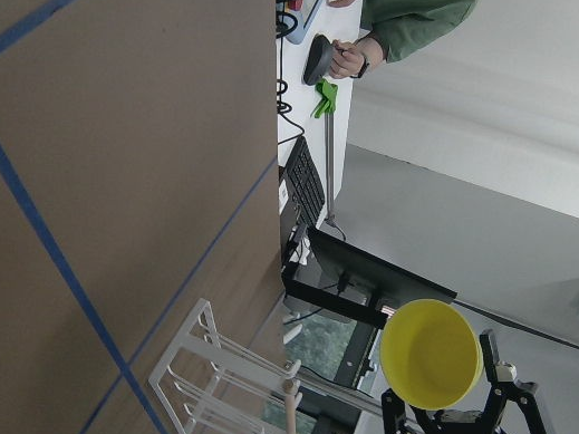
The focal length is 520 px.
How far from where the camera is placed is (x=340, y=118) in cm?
143.0

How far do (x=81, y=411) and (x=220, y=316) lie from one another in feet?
0.872

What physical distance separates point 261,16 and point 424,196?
199.8cm

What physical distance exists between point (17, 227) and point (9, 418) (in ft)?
0.508

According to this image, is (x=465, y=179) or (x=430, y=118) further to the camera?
(x=430, y=118)

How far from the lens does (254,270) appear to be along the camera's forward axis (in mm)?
817

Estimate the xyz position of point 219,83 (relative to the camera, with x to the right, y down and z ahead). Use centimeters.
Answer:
(-7.7, -14.7, 57.2)

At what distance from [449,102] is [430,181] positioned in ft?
1.359

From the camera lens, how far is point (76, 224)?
0.421 meters

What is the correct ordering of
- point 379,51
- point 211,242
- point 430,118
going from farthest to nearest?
point 430,118 > point 379,51 > point 211,242

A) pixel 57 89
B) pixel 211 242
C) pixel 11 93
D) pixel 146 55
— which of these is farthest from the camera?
pixel 211 242

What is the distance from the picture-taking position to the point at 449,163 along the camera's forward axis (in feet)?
7.780

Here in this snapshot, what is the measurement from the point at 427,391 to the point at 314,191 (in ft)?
2.622

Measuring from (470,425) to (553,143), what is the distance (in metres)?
2.214

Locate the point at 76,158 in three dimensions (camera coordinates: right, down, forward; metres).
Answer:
(-0.163, -0.045, 0.403)

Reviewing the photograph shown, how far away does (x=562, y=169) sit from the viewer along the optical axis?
229.0 cm

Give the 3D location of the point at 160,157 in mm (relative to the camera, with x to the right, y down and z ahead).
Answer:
(-125, -57, 504)

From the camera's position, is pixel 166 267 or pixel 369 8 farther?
pixel 369 8

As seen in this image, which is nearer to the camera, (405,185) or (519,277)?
(405,185)

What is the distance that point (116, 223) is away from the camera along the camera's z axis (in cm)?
46.8

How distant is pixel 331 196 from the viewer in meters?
1.503

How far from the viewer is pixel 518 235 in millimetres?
2438

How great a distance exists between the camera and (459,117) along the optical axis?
2.526 meters
